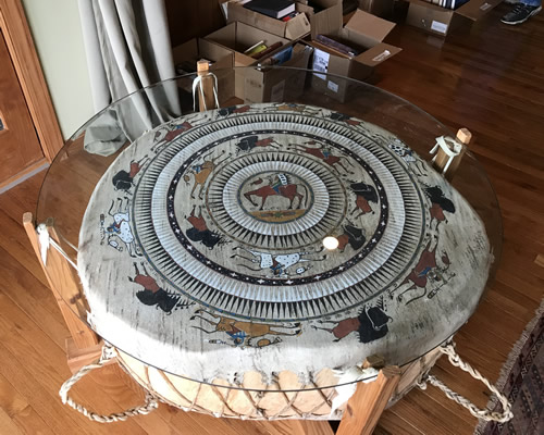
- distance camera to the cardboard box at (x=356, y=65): 317 cm.
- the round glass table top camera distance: 180 cm.
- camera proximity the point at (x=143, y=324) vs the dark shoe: The point at (x=143, y=324).
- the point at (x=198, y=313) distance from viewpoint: 163 cm.
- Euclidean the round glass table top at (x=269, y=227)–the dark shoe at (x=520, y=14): 287 cm.
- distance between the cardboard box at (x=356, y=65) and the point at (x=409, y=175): 132 cm.
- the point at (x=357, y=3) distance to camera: 384 cm.
